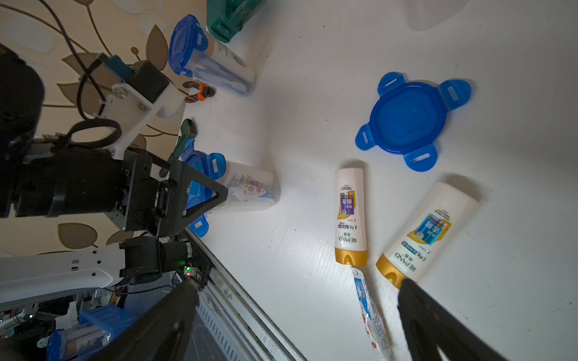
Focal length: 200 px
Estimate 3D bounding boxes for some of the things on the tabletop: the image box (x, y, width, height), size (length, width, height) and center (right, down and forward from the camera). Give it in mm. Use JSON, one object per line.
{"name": "toothpaste tube", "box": [352, 267, 39, 93], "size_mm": [94, 19, 16], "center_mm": [100, 151, 252]}

